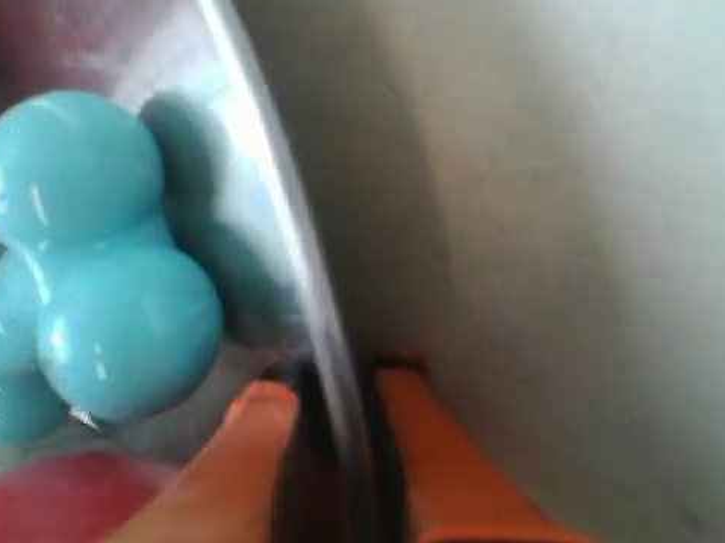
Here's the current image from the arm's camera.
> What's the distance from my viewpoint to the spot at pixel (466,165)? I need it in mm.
93 millimeters
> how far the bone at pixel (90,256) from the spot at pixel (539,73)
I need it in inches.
3 inches
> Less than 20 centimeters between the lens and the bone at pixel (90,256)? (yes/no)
Yes
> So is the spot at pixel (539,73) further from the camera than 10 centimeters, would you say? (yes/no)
No
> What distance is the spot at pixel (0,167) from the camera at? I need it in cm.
10 centimeters
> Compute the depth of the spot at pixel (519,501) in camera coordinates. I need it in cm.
8 centimeters
